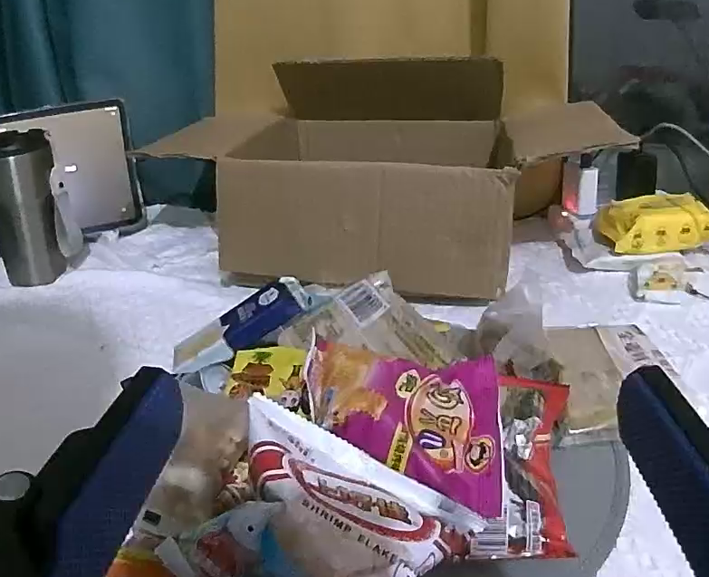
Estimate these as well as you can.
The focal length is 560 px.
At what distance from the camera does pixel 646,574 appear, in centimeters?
22.9 cm
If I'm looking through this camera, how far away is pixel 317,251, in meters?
0.496 m
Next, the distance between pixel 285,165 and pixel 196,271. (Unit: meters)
0.177 m
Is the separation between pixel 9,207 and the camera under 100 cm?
yes
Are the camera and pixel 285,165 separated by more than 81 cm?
no
